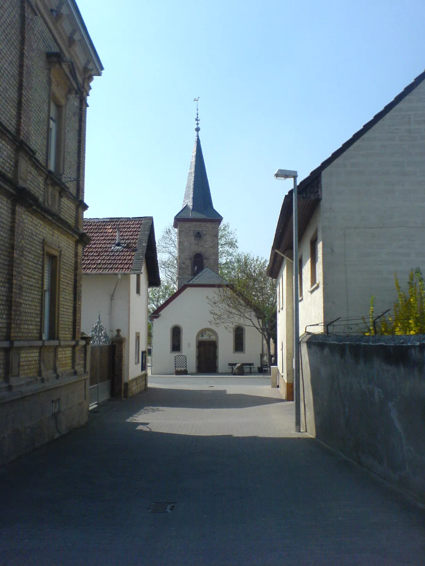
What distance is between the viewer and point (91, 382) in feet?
61.5

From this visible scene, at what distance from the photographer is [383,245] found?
13.6 m

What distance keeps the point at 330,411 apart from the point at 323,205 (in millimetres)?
4972

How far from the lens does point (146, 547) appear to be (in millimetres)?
5312

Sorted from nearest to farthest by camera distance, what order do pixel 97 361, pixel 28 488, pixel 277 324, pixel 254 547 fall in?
pixel 254 547, pixel 28 488, pixel 97 361, pixel 277 324

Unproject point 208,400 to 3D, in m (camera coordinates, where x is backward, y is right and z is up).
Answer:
(-24.41, -0.16, -4.67)

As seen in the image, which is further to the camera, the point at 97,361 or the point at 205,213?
the point at 205,213

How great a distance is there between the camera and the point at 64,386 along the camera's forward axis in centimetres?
1280

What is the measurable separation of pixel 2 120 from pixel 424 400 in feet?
24.3

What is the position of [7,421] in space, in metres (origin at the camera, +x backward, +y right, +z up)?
(-9.25, -3.10, -2.09)

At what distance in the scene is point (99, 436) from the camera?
12.7m

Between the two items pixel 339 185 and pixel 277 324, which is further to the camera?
pixel 277 324

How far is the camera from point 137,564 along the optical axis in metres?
4.85

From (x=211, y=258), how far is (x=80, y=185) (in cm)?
4414

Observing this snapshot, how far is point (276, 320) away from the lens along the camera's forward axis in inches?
1713

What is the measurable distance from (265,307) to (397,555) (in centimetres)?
3852

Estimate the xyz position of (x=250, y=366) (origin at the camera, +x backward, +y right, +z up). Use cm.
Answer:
(-4497, 279, -613)

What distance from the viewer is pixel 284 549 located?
531 centimetres

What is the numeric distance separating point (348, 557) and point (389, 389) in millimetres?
2837

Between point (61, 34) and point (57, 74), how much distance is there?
93cm

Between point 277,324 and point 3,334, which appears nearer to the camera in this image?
point 3,334

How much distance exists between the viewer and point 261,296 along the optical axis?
144 feet

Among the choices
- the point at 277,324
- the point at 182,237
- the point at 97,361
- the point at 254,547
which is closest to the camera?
the point at 254,547
